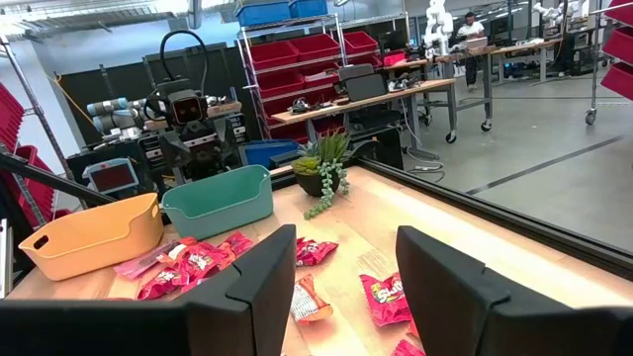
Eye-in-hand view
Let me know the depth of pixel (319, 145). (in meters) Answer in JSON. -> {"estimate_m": 0.71}
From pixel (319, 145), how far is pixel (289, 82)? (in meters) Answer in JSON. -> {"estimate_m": 2.82}
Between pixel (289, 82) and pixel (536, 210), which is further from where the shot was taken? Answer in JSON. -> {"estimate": "pixel (289, 82)"}
